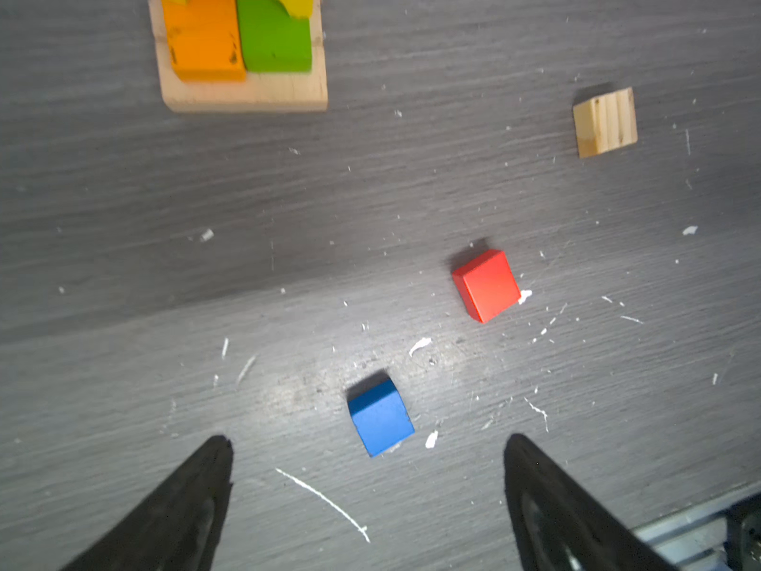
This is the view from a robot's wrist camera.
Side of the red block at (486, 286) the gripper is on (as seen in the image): left
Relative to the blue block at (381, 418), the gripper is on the left.
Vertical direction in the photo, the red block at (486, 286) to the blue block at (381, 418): down.
